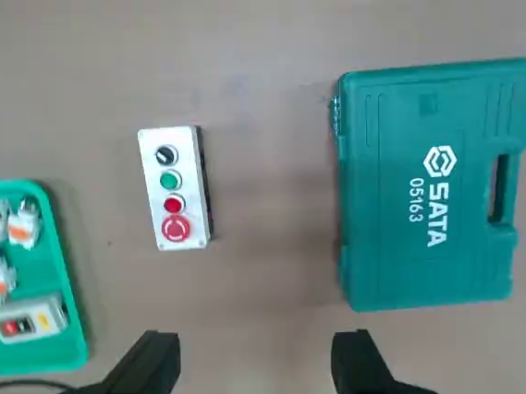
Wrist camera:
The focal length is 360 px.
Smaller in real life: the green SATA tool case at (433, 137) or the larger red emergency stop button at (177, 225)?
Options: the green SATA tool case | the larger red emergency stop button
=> the larger red emergency stop button
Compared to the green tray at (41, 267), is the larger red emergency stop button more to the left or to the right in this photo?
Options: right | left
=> right
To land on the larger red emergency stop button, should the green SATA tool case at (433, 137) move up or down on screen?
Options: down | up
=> down
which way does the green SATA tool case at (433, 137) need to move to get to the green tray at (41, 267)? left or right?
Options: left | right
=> left
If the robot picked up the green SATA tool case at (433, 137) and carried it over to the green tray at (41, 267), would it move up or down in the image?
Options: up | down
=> down
